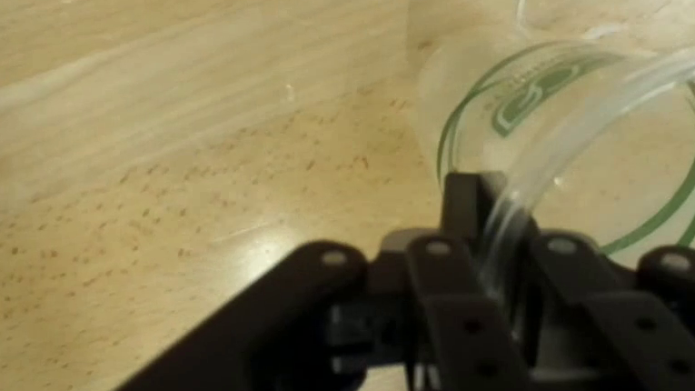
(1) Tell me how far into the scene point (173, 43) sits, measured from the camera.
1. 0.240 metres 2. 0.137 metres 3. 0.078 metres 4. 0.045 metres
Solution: 1
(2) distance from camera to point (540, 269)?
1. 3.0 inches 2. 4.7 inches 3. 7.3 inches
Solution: 2
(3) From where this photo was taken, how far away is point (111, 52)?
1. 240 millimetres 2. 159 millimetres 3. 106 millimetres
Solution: 1
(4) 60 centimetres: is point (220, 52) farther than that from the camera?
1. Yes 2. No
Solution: 2
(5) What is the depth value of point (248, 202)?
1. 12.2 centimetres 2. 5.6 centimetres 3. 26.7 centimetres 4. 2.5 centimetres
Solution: 3
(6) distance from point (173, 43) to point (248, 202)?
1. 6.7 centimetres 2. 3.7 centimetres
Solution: 1
